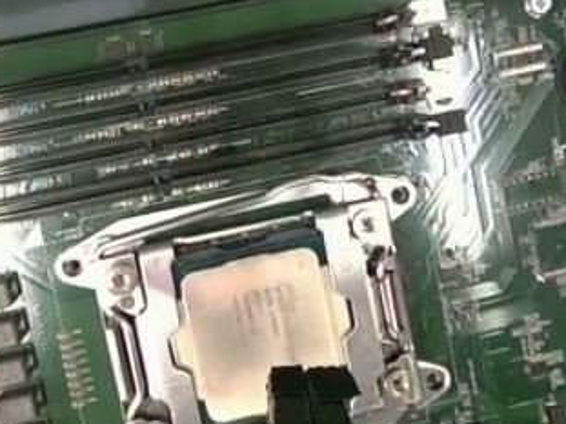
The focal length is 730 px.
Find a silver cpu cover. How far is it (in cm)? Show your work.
Location: (312, 297)
Opposite edges: (110, 347), (402, 293)
Apparent span = √((402 - 110)² + (347 - 293)²) = 297 px
Actual span ≈ 8.2 cm
Distance from the camera = focal length × actual span / apparent span = 730 × 8.2 / 297 = 20.2 cm
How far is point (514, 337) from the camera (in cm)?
21.3
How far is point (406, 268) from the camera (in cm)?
20.8
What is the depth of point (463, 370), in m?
0.21
